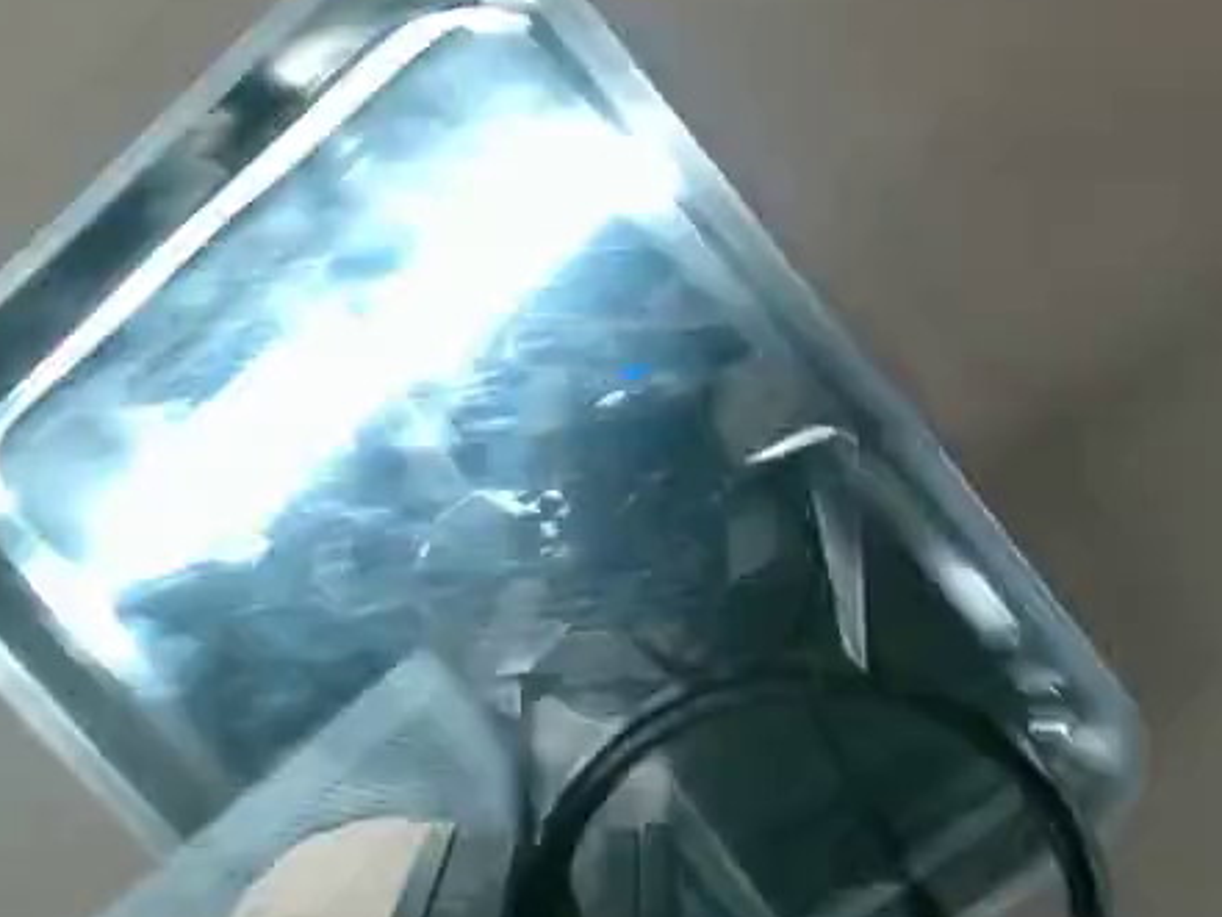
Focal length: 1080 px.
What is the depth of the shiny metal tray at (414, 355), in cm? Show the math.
Actual span ~ 21.7 cm
Edges: (146, 841), (818, 306)
Span in the image = sqrt((818 - 146)**2 + (841 - 306)**2) = 859 px
Depth = focal length * actual span / span in the image = 1080 * 21.7 / 859 = 27.3 cm
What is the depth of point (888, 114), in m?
0.25
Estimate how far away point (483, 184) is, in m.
0.25
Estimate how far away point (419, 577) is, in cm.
27.1
